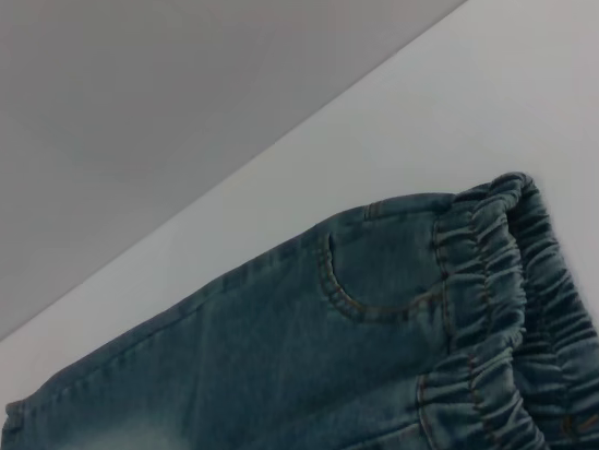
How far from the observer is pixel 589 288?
29.5 centimetres

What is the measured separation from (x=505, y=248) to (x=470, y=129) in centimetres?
10.4

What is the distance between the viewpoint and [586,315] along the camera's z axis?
0.940 feet

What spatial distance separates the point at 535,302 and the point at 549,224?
4.0cm

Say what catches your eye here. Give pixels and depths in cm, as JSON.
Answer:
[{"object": "waistband", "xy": [511, 312], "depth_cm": 29.2}]

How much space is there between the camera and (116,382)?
1.687 ft

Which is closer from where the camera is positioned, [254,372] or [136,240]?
[254,372]

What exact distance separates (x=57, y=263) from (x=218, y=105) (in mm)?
241

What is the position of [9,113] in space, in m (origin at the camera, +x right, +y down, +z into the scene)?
(-0.205, -0.079, 0.471)

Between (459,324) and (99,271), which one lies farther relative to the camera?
(99,271)

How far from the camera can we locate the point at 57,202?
550 millimetres

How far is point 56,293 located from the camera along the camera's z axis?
65.0cm

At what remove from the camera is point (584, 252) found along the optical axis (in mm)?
304

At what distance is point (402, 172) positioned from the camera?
1.341 ft

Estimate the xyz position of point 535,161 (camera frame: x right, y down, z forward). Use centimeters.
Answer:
(12.3, -3.3, 34.6)

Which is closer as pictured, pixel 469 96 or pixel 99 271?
pixel 469 96

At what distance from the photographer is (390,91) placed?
17.99 inches
